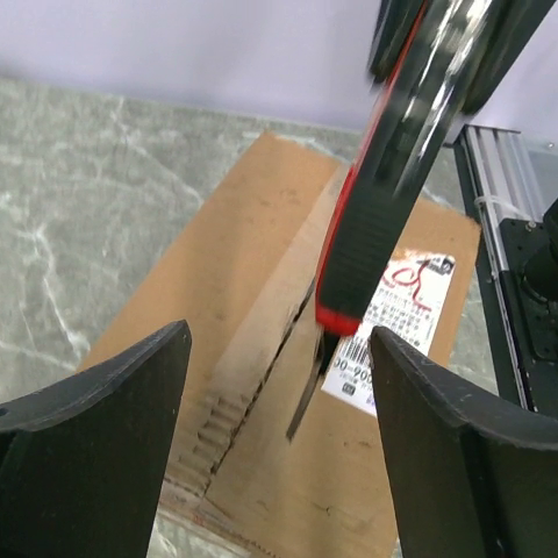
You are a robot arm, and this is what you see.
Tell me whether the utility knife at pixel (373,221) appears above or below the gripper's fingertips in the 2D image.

Above.

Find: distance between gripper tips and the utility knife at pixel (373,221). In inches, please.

Roughly 2.2 in.

